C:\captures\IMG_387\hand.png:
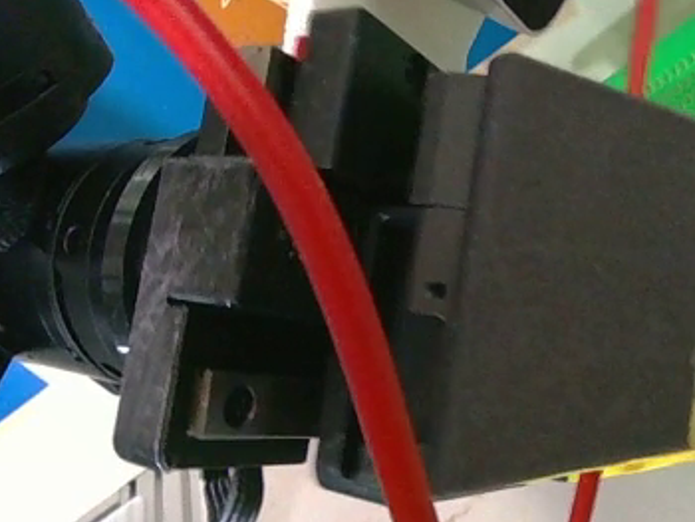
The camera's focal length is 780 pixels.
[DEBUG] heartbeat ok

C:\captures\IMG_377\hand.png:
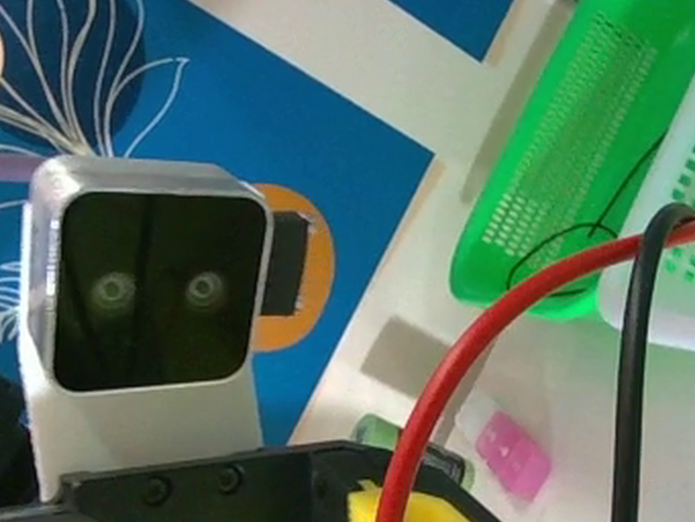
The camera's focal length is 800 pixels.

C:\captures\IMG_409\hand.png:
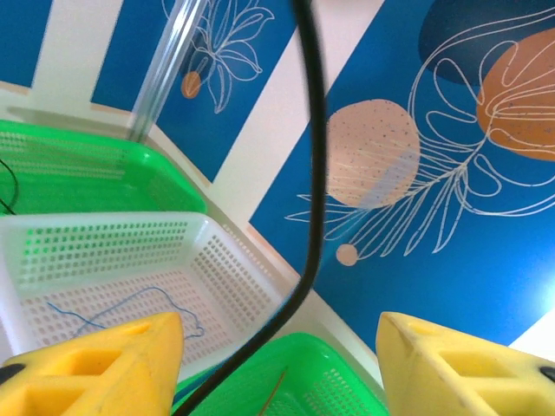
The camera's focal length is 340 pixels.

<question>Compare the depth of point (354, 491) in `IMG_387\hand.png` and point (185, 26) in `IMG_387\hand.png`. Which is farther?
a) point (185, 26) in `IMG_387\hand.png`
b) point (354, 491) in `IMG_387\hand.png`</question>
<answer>b)</answer>
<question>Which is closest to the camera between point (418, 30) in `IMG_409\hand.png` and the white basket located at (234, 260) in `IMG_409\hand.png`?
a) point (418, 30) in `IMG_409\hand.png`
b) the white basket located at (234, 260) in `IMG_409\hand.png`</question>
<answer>a)</answer>
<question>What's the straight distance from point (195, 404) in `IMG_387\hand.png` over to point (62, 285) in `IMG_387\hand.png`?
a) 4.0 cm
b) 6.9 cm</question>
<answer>b)</answer>
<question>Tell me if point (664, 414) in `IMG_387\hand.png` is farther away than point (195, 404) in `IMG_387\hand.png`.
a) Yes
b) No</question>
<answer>b)</answer>
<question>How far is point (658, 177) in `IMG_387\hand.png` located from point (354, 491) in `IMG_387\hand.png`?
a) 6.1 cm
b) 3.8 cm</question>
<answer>a)</answer>
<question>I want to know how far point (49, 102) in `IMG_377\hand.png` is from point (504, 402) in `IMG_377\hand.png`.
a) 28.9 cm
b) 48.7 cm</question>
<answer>b)</answer>
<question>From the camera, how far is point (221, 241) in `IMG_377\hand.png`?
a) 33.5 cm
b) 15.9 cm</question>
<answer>b)</answer>
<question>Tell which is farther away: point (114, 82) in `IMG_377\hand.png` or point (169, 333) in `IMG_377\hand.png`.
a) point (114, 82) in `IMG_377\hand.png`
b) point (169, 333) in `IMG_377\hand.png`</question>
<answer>a)</answer>
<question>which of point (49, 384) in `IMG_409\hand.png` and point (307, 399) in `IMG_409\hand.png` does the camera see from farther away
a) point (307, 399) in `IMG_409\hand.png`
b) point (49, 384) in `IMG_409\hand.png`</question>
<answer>a)</answer>
